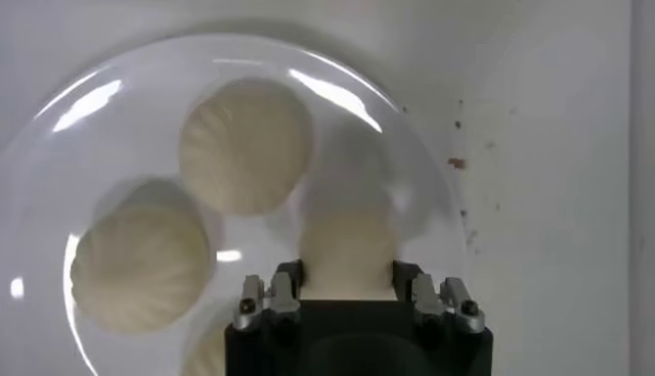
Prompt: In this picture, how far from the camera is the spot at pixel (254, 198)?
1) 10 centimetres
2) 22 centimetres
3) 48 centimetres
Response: 2) 22 centimetres

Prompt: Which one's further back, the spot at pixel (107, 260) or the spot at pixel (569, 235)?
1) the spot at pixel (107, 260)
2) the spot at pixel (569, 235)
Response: 2) the spot at pixel (569, 235)

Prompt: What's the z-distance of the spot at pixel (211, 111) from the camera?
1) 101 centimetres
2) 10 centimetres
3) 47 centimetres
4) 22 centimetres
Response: 4) 22 centimetres

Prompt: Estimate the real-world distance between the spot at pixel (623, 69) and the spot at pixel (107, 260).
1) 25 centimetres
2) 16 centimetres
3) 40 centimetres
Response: 3) 40 centimetres

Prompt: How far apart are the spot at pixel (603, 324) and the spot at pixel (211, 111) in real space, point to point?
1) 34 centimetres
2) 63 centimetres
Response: 1) 34 centimetres

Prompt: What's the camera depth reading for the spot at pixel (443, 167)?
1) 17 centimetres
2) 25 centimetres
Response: 2) 25 centimetres

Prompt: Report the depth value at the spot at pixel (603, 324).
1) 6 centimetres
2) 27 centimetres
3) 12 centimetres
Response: 2) 27 centimetres

